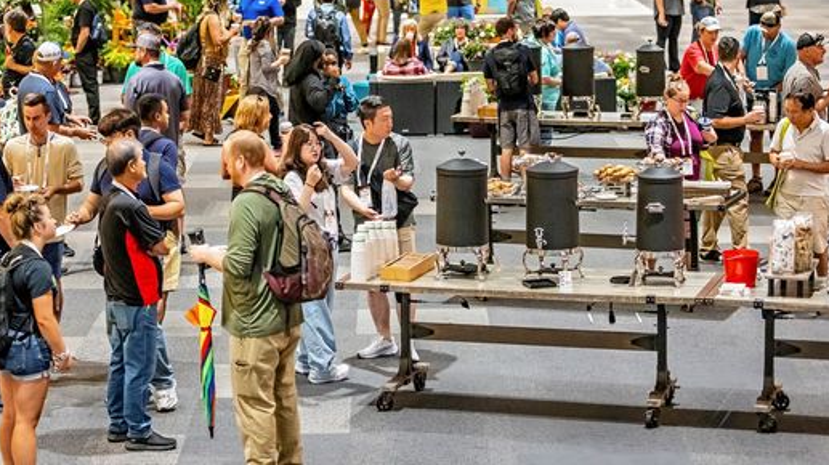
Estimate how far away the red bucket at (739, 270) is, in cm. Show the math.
Edge pixels: (747, 247), (747, 287)
Real size ≈ 19.1 cm
Size in pixels = 287 − 247 = 40 px
Focal length ≈ 1790 px
Distance = focal length × real size / size in pixels = 1790 × 19.1 / 40 = 854.7 cm
